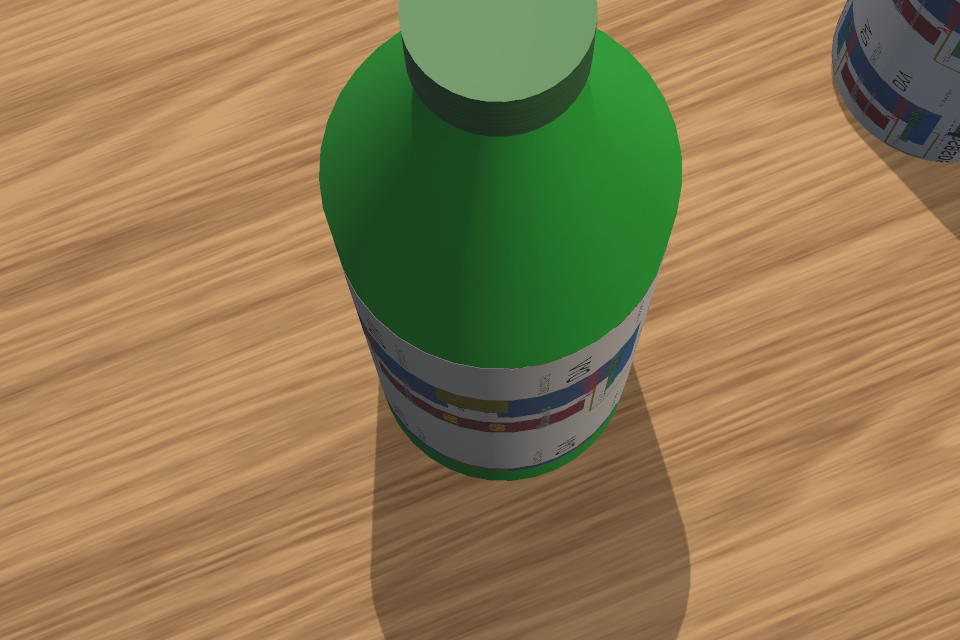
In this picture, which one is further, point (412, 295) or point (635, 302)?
point (635, 302)

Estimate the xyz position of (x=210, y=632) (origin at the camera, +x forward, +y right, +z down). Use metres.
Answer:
(0.405, -0.072, 0.083)

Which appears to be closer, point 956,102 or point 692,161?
point 956,102

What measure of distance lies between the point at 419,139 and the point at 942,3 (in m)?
0.169

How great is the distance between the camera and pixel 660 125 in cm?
28.1

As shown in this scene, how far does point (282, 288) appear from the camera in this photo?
17.02 inches

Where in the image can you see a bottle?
[501,225]

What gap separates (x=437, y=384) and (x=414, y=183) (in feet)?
0.240

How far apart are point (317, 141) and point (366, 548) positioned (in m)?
0.120

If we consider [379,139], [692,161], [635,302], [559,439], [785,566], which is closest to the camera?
[379,139]

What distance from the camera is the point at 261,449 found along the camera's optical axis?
41.9 cm

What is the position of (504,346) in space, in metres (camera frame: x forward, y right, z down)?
(0.283, 0.005, 0.005)

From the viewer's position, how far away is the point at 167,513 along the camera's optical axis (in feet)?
1.360

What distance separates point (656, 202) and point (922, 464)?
17.4 cm

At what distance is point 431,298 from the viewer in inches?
10.81

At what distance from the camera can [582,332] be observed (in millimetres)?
287

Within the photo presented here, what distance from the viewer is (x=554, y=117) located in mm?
237

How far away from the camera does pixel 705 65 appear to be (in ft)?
1.474
